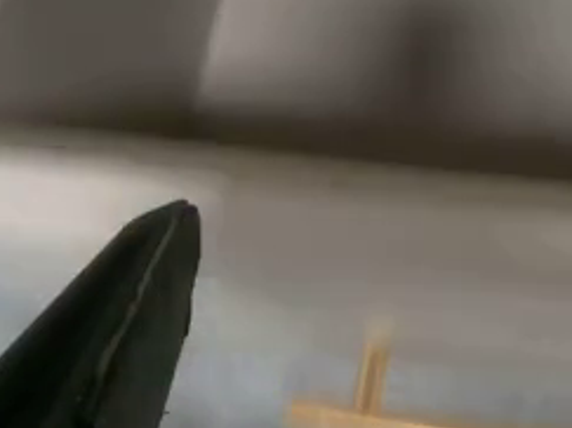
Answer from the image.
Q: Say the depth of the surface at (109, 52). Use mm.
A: 306 mm.
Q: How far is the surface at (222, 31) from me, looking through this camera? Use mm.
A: 383 mm.
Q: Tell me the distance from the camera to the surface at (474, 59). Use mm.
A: 345 mm.
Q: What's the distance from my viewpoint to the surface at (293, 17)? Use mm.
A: 374 mm.
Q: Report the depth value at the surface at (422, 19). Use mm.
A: 357 mm.
